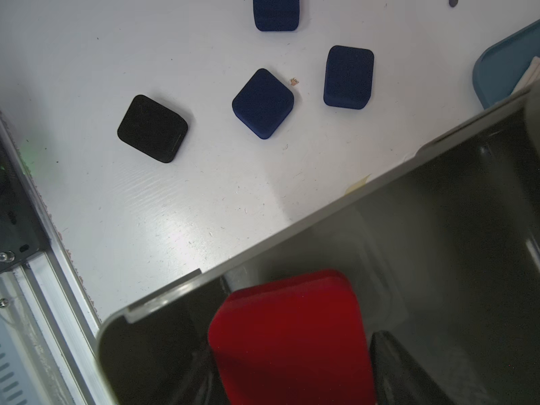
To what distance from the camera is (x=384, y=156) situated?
269 mm

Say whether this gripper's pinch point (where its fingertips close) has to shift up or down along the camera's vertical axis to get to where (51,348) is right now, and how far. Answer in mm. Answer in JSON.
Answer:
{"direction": "down", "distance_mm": 103}

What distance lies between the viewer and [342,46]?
0.26 metres

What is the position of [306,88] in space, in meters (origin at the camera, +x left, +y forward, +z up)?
(-0.046, 0.280, 0.129)

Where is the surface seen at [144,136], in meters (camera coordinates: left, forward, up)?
(0.147, 0.278, 0.072)

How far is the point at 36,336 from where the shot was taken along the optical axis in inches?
10.58

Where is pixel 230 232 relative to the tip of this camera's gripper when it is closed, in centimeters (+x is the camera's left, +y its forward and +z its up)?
(5.2, 18.2, 2.0)

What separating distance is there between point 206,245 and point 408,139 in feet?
0.89

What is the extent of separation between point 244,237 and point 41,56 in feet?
1.06

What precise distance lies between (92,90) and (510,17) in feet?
1.71

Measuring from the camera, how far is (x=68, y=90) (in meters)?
0.29

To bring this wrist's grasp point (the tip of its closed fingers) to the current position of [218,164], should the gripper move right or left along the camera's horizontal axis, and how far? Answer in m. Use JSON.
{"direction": "left", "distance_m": 0.067}

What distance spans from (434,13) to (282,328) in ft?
1.26

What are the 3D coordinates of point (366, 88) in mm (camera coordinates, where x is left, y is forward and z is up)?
(-110, 257, 120)

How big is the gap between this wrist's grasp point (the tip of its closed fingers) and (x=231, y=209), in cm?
19.6

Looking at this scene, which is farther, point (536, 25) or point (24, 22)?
point (24, 22)

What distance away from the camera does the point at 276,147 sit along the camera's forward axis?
277 millimetres

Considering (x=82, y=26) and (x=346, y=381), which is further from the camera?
(x=82, y=26)

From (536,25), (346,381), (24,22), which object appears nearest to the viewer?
(346,381)

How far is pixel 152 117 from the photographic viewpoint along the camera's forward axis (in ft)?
0.92

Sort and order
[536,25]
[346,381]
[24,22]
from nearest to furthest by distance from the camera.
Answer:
[346,381]
[536,25]
[24,22]

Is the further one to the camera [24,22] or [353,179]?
[24,22]

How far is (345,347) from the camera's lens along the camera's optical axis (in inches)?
2.87

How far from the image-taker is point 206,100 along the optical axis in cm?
28.9

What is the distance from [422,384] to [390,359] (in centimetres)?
1.2

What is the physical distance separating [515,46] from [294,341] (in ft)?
1.30

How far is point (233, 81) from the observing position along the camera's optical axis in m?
0.29
